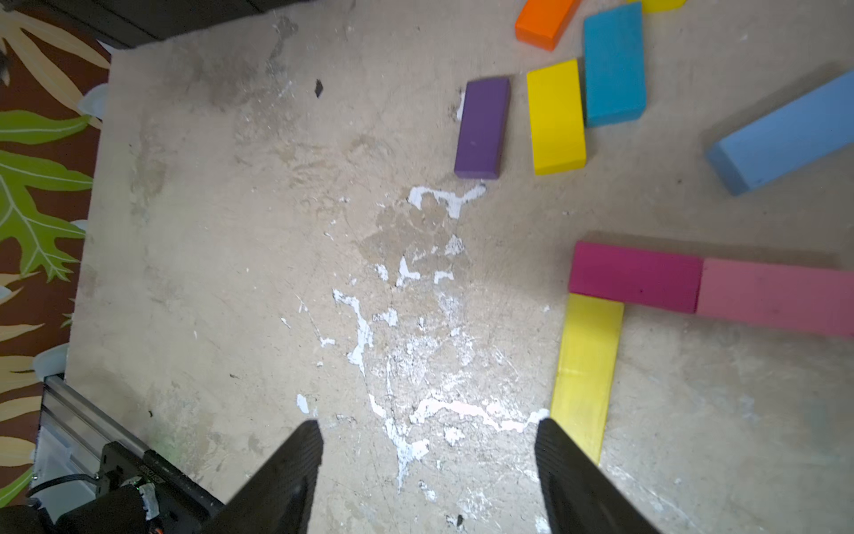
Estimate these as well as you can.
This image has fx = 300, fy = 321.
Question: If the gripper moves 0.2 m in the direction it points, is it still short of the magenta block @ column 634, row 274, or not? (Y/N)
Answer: N

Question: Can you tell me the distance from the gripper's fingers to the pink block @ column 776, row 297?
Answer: 0.180 m

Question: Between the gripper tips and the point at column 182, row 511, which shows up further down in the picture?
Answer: the point at column 182, row 511

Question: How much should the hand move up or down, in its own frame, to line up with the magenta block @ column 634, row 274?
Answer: 0.009 m up

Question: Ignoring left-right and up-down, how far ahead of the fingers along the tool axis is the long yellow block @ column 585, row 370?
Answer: 0.070 m

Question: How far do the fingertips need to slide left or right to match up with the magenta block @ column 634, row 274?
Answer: 0.116 m to the right

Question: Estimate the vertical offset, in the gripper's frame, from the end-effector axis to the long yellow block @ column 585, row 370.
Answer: 0.042 m down

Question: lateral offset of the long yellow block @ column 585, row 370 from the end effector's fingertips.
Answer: 0.093 m to the right

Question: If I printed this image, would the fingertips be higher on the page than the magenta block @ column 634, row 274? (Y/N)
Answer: N

